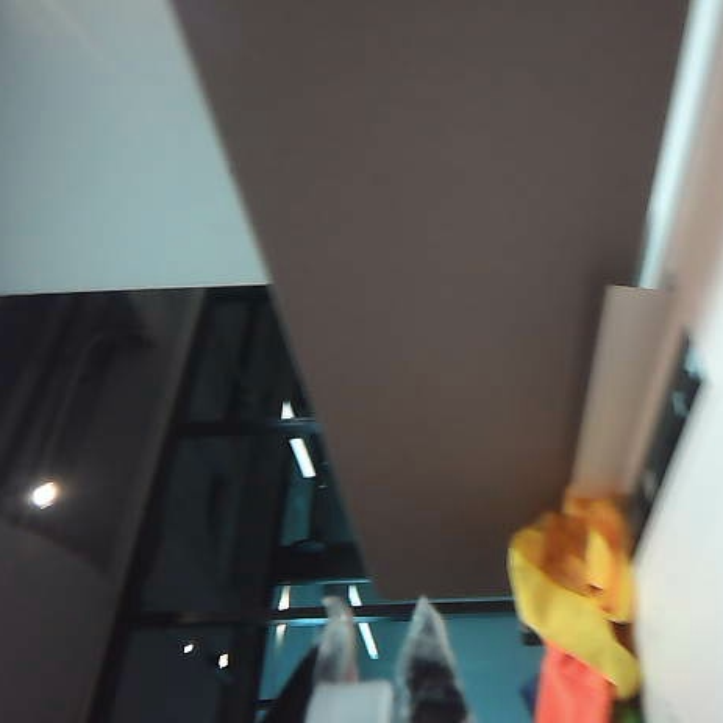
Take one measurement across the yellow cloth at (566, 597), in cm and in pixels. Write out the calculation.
Real span ≈ 13.5 cm
Edge pixels: (515, 600), (632, 594)
Span in the image = √((632 - 515)² + (600 - 594)²) = 117 px
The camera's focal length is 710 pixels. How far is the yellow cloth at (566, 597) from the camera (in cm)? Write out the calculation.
Depth = focal length · real span / span in the image = 710 · 13.5 / 117 = 81.9 cm
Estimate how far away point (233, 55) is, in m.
0.446
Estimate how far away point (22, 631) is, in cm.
249.1
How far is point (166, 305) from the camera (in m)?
3.792
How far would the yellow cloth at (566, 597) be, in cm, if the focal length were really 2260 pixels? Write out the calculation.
Depth = focal length · real span / span in the image = 2260 · 13.5 / 117 = 260.8 cm
